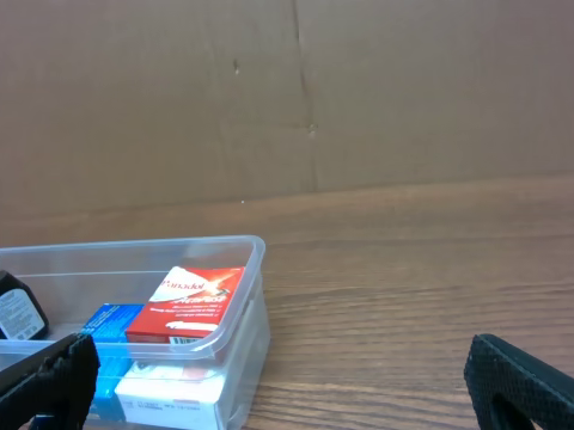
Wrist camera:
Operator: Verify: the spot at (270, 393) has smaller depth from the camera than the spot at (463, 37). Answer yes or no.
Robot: yes
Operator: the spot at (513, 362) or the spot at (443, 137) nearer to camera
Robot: spot at (513, 362)
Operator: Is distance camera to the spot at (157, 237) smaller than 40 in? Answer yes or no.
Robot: yes
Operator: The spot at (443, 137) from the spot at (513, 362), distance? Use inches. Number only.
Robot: 21.7
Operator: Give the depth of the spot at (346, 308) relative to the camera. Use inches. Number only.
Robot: 15.0
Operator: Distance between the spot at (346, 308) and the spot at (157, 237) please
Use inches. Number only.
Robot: 13.6
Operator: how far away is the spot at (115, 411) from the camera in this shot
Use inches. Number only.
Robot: 11.2
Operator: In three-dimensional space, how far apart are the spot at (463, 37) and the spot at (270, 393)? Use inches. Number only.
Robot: 19.5
